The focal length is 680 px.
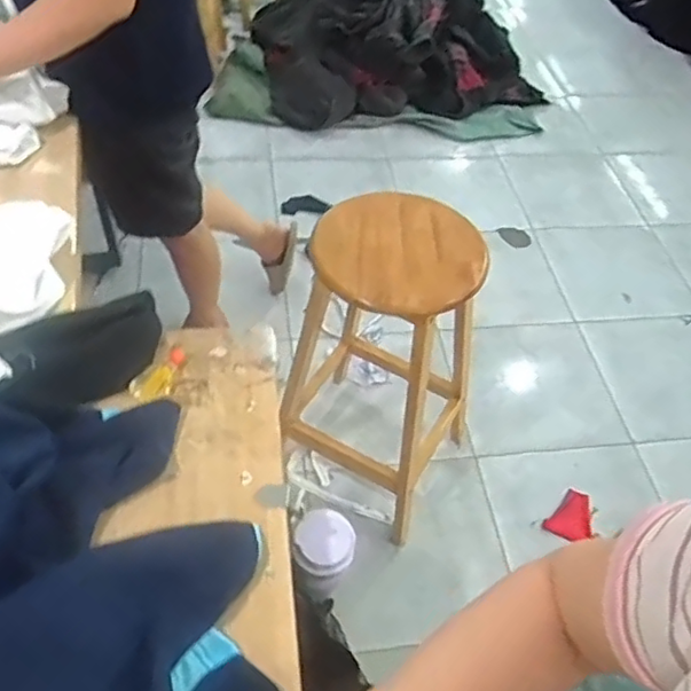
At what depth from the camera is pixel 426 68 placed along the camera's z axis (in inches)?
91.16

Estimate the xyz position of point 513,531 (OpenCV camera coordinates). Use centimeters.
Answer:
(35.8, 39.5, 143.0)

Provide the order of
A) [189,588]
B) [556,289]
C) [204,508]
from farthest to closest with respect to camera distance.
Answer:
[556,289] → [204,508] → [189,588]

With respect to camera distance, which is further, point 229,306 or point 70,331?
point 229,306

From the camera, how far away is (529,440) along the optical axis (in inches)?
64.18

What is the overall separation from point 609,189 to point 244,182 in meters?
1.20

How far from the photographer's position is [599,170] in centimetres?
231.0

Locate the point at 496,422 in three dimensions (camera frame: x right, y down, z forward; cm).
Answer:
(36.9, 18.7, 164.4)

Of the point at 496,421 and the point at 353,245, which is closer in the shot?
the point at 353,245

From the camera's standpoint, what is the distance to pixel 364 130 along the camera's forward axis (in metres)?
2.32

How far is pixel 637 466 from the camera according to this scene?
60.56 inches

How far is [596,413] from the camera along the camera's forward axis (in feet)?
5.38

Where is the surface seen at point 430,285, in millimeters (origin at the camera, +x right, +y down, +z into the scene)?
(128, -90, 1024)

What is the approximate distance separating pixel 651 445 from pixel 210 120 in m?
1.71

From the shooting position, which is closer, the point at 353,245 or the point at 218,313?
the point at 353,245

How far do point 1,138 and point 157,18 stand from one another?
0.907 ft

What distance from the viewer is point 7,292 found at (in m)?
0.76

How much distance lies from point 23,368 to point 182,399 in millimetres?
149

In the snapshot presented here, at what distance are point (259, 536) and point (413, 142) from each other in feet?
6.43

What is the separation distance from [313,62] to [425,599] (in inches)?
71.14

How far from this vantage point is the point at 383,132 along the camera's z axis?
231.8 cm

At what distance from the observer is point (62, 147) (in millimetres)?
1011

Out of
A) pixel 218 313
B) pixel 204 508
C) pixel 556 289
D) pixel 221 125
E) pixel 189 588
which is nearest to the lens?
pixel 189 588
